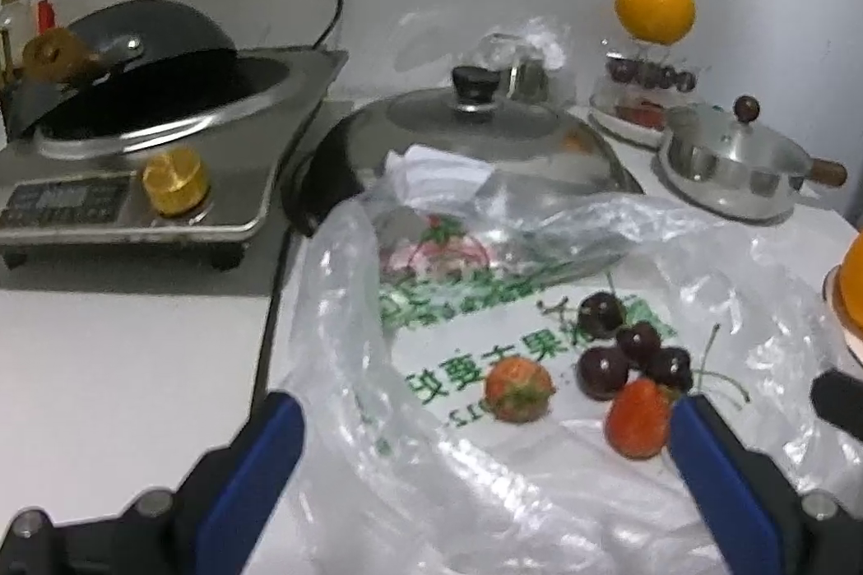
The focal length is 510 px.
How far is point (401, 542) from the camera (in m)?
0.184
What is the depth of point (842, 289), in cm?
31.1
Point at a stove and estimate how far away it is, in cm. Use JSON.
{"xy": [67, 184], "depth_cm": 26.6}
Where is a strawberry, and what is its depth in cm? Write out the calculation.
Position in the image: (519, 388)
Endpoints: (485, 380), (548, 400)
Size in the image = √((548 - 485)² + (400 - 380)²) = 66 px
Actual size ≈ 3.2 cm
Distance = focal length · actual size / size in the image = 510 · 3.2 / 66 = 24.7 cm
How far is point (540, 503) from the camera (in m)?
0.184
